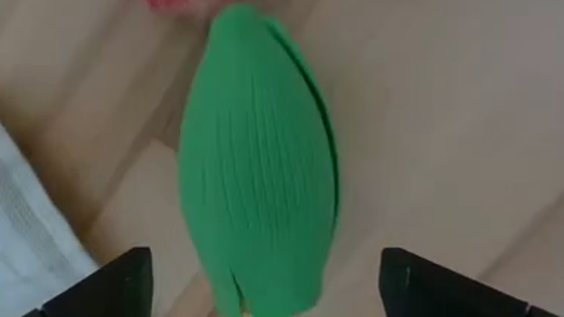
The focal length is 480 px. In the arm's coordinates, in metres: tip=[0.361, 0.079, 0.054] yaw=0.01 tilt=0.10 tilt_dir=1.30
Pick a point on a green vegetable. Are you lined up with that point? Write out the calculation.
Green vegetable: pixel (259, 179)
Going straight down, the gripper lands at: (258, 237)
Error right in the picture ≈ 0.000 m
Error up in the picture ≈ 0.017 m
Picture right, in the arm's axes = (cos(yaw), sin(yaw)) = (cos(0.01), sin(0.01)) = (1.000, 0.010)
Picture up, in the arm's axes = (-sin(yaw), cos(yaw)) = (-0.010, 1.000)
Move = error right * picture right + error up * picture up = 0.000 * (1.000, 0.010) + 0.017 * (-0.010, 1.000) = (0.000, 0.017) m
New position = tip + move = (0.361, 0.079) + (0.000, 0.017) = (0.361, 0.096) m
Distance to move = sqrt(0.000^2 + 0.017^2) = 0.017 m
Lined up (within 0.02 m)? 0.017 < 0.02, so yes
